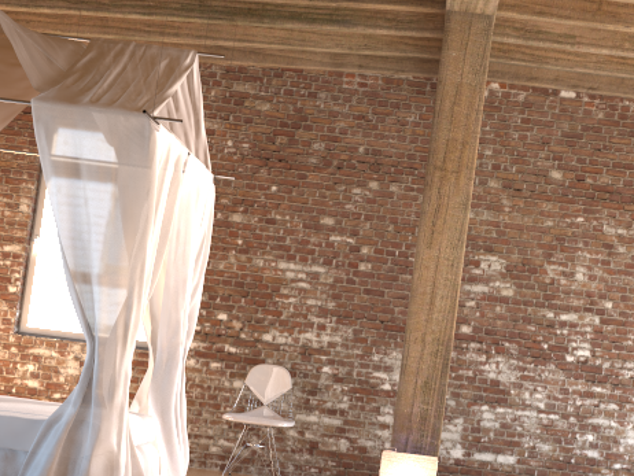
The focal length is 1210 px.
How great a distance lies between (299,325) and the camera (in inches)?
384

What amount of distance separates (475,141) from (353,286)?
285 cm

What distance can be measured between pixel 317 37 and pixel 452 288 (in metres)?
3.02

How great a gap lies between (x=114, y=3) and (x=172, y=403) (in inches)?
118

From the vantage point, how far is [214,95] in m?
10.0

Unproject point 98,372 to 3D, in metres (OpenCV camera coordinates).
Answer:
(-1.12, 0.70, 6.30)

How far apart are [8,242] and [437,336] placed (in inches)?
173

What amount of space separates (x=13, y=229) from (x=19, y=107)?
6.94ft

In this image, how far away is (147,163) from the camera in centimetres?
638

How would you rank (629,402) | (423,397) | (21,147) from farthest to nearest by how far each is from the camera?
(21,147), (629,402), (423,397)

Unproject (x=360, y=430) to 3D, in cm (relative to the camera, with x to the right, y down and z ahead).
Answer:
(35, 154, 961)

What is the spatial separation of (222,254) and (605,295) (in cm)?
310

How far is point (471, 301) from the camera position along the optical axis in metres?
9.65

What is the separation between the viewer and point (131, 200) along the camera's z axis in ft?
20.9

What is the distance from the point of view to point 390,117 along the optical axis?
9.89 m

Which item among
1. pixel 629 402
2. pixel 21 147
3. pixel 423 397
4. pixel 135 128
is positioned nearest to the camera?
pixel 135 128

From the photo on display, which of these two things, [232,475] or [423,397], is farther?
[232,475]

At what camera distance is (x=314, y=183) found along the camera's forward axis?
9.87 metres

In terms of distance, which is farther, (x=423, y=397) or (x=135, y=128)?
(x=423, y=397)

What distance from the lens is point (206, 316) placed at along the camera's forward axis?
9823mm

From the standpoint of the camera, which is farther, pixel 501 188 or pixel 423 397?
pixel 501 188

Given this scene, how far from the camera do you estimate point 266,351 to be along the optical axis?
384 inches

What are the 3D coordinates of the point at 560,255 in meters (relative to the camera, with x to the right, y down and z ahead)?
(1.96, 0.14, 9.63)
